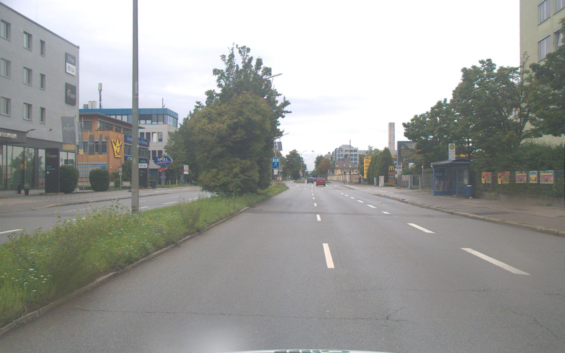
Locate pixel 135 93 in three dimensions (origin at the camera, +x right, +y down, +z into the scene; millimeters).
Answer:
(-3803, -1922, 11916)

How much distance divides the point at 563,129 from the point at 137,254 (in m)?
20.7

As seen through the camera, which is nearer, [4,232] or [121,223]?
[121,223]

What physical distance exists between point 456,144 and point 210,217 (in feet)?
93.0

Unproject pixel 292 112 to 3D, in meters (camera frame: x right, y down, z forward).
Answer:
(0.37, -4.19, 34.32)

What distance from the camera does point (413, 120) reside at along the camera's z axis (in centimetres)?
4608

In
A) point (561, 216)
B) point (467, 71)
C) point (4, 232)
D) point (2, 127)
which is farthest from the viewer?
point (2, 127)

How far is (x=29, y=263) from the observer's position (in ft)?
19.3

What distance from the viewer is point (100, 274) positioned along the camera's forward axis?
6.65 m

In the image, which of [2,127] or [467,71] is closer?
[467,71]

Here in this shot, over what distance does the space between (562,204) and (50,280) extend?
76.4 ft

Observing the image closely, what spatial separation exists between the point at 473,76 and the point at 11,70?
37.8 m

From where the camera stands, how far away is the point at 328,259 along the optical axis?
905 cm

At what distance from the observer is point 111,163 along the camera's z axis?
68640 mm

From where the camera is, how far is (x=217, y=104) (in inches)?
1072

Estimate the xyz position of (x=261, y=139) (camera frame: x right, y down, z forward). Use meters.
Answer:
(-1.54, -1.89, 28.01)

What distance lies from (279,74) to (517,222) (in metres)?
29.1

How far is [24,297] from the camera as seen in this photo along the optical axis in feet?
16.2

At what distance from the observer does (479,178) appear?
32748 millimetres

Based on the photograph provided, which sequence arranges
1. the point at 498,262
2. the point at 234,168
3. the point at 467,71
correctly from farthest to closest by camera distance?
the point at 467,71, the point at 234,168, the point at 498,262

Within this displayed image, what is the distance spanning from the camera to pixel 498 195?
2937 cm

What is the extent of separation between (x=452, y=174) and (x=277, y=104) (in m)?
14.9

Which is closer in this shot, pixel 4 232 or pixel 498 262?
pixel 498 262
